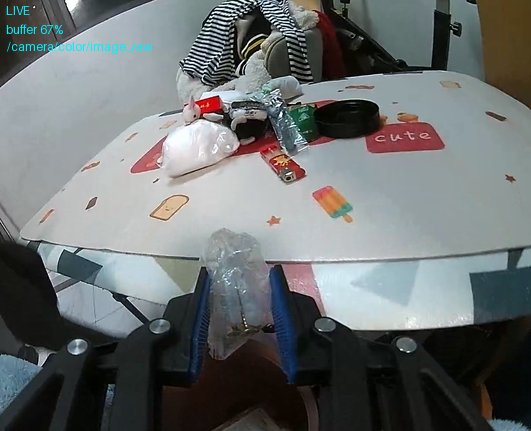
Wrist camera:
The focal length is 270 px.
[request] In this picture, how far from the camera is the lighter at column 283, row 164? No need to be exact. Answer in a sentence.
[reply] From the lens, the lighter at column 283, row 164 is about 29 cm away.
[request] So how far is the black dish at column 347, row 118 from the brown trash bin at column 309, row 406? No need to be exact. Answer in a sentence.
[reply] The distance of the black dish at column 347, row 118 from the brown trash bin at column 309, row 406 is about 34 cm.
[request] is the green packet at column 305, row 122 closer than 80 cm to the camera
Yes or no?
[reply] Yes.
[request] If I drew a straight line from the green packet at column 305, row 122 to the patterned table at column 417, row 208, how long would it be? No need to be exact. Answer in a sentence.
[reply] The patterned table at column 417, row 208 lies at a distance from the green packet at column 305, row 122 of about 18 cm.
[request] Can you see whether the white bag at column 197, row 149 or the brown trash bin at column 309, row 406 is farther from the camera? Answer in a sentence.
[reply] Between the brown trash bin at column 309, row 406 and the white bag at column 197, row 149, the one that lies farther from the camera is the white bag.
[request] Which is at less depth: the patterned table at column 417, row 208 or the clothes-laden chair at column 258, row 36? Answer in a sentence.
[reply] In this photo, of the patterned table at column 417, row 208 and the clothes-laden chair at column 258, row 36, the one closer to the camera is the patterned table.
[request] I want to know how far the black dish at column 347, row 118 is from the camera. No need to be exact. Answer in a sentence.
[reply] The distance between the lens and the black dish at column 347, row 118 is 33 cm.
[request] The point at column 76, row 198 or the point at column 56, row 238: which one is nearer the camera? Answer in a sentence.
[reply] Between the point at column 76, row 198 and the point at column 56, row 238, the one closer to the camera is the point at column 56, row 238.
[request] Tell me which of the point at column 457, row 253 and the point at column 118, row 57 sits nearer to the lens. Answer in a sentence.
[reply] Of the point at column 457, row 253 and the point at column 118, row 57, the camera is closer to the point at column 457, row 253.
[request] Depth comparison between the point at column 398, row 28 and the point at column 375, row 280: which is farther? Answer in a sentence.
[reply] Given the point at column 398, row 28 and the point at column 375, row 280, the farther one from the lens is the point at column 398, row 28.
